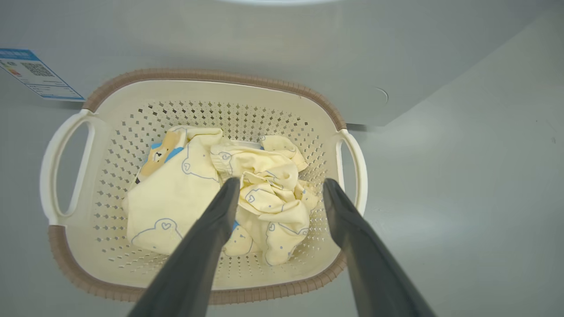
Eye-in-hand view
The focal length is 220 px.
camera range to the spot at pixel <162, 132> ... 31.1 cm
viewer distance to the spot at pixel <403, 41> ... 22.2 cm
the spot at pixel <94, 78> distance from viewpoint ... 27.3 cm
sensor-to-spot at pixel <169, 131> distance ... 30.5 cm
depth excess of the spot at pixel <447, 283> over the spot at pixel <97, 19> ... 19.3 cm
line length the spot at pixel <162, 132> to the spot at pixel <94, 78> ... 10.6 cm
